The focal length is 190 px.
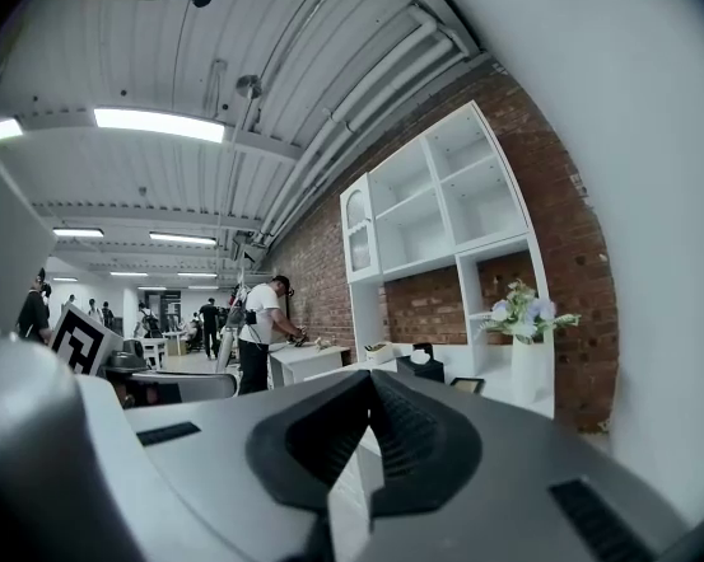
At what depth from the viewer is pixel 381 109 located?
1185 millimetres

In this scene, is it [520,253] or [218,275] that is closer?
[520,253]

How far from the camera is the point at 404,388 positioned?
83mm

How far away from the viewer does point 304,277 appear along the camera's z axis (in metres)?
2.538

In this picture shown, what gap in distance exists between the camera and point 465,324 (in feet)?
2.977

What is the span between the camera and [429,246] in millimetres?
1028

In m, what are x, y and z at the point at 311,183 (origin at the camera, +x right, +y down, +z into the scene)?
(-0.481, -1.113, 2.054)

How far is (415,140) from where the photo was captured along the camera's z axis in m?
0.808

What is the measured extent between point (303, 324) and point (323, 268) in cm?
90.8

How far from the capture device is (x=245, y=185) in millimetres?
2346

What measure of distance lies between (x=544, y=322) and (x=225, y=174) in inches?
120.78

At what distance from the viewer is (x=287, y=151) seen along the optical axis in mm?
1756

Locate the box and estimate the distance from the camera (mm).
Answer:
(419, 364), 674 mm

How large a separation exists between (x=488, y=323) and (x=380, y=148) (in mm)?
1625

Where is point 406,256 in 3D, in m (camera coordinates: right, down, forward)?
(0.338, -0.154, 1.151)

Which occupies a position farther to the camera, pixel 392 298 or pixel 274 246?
pixel 274 246

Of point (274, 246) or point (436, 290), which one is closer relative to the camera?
point (436, 290)

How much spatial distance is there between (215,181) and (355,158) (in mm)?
1941
